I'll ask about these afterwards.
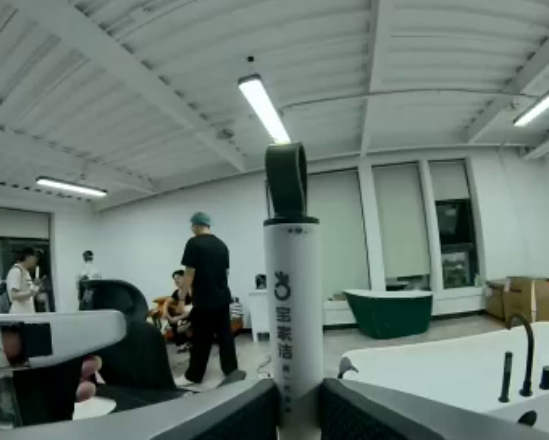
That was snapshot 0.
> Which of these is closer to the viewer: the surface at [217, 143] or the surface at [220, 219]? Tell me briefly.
Looks like the surface at [217, 143].
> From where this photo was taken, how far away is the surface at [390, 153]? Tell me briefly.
Looks like 3.47 m.
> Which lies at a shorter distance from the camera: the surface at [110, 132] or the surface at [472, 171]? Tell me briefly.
That would be the surface at [110, 132].
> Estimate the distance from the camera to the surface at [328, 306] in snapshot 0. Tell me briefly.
3.36 m or so.
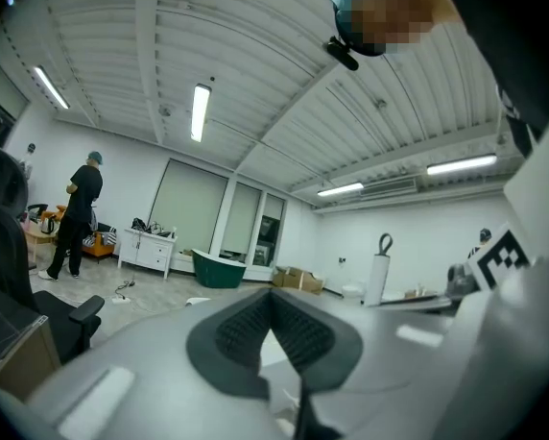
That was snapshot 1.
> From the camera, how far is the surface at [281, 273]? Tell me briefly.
That's 3.39 m.
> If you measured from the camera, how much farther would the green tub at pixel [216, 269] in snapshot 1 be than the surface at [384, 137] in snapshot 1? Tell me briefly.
Around 0.83 m deeper.
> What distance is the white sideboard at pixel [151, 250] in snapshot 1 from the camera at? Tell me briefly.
It's about 2.02 m away.
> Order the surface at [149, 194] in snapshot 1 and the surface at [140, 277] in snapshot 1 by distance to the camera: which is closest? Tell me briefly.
Pretty sure it's the surface at [140, 277] in snapshot 1.
